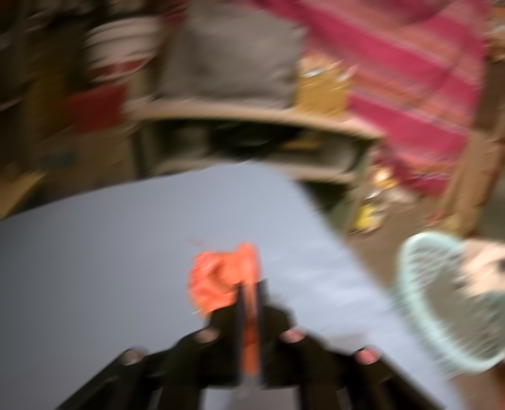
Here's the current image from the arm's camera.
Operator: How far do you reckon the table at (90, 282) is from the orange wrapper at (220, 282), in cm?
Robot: 20.0
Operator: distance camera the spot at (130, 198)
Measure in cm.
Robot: 36.3
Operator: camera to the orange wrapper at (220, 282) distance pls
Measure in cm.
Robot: 13.2
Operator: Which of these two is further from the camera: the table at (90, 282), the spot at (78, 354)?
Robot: table at (90, 282)
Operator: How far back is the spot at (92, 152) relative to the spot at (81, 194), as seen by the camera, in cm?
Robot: 20.4
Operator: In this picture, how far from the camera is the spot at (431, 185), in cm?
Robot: 127.0
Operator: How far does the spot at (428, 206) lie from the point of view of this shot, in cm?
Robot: 137.6
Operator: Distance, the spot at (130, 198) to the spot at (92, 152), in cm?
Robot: 35.0
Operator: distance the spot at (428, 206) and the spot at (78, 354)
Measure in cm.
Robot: 186.4
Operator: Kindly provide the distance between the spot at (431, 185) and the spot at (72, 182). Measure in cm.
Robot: 185.4
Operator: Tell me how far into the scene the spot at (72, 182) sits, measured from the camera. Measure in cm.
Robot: 59.8
